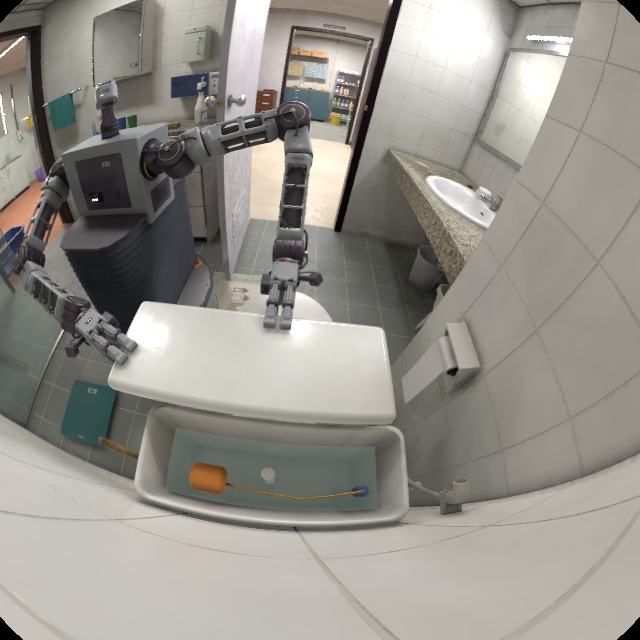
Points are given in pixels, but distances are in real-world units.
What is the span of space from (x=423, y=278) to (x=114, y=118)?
1.80 m

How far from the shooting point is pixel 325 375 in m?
0.43

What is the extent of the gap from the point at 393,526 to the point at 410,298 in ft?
4.93

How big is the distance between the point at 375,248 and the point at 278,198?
1.03 meters

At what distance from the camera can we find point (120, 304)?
0.72 metres

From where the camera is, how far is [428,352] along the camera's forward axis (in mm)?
738

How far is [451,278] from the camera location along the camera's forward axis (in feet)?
2.54

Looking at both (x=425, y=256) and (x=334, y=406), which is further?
(x=425, y=256)

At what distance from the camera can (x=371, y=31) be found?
2.31 meters

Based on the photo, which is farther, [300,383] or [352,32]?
[352,32]

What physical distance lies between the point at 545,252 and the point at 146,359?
0.80 m

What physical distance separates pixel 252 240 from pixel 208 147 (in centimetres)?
123.6

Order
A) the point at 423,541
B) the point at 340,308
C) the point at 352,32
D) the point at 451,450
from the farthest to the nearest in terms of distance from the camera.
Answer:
the point at 352,32
the point at 340,308
the point at 451,450
the point at 423,541

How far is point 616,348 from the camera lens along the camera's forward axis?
0.22 metres

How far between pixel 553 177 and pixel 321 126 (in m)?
6.34

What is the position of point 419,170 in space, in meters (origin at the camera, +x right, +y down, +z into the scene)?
(0.560, -0.842, 1.245)

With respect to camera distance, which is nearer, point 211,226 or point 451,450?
point 451,450

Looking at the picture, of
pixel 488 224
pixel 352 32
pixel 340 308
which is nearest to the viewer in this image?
pixel 488 224

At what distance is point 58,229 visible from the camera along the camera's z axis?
1.59 meters

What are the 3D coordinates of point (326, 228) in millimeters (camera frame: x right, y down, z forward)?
(52, -734, 2026)

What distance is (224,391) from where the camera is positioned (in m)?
0.38

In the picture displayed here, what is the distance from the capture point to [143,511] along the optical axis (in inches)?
9.26

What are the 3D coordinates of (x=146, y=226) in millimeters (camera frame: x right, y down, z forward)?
(-561, -302, 686)
